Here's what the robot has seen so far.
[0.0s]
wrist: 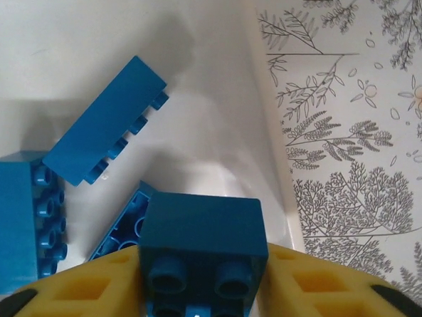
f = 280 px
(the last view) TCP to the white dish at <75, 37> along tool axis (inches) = 3
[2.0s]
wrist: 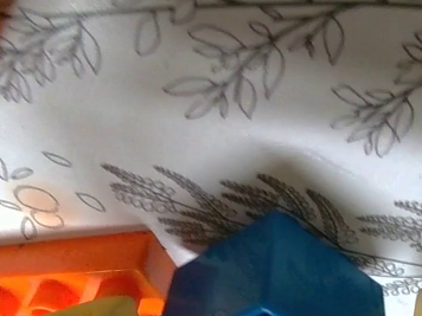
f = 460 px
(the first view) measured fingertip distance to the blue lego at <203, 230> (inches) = 1
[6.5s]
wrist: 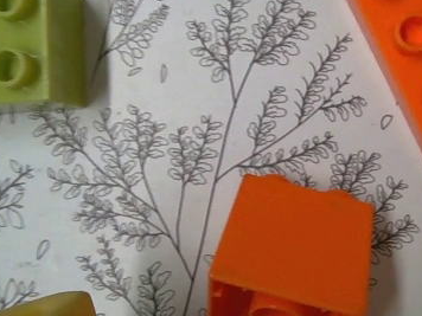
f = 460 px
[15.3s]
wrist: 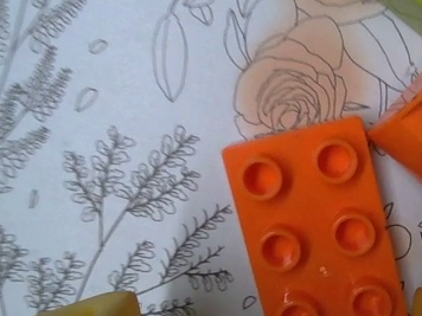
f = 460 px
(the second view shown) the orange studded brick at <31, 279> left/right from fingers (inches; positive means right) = -2
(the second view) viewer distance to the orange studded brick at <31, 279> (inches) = 4
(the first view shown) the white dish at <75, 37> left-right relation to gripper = left
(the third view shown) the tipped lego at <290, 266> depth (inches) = 4
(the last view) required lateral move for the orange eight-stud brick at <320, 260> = right
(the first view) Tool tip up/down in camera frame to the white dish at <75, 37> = up
